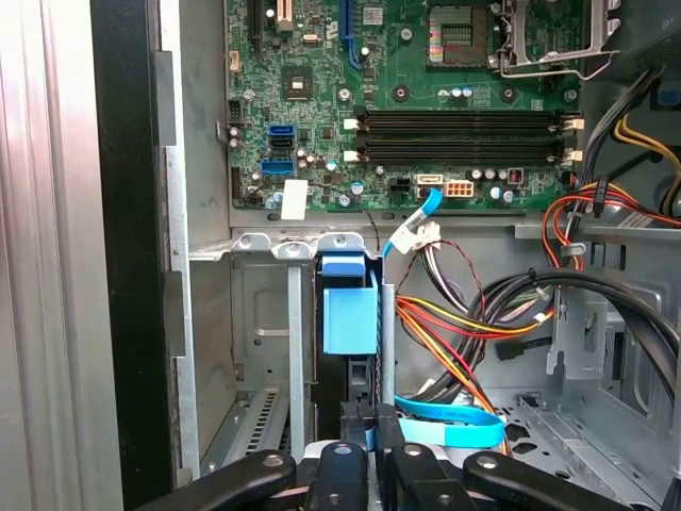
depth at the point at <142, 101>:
14 cm
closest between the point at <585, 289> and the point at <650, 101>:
the point at <585, 289>
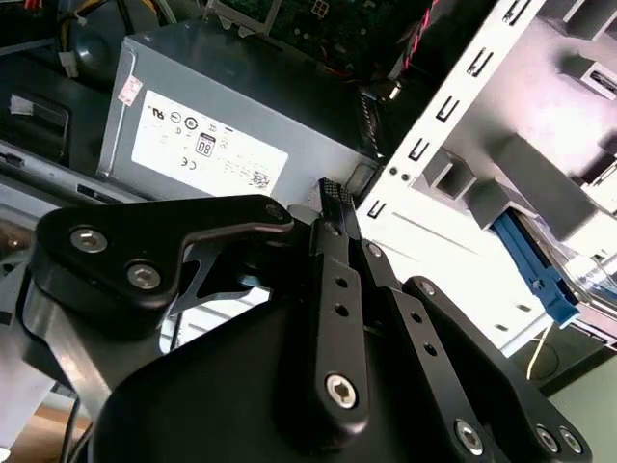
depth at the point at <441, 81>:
17 cm
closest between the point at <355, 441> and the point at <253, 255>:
the point at <355, 441>
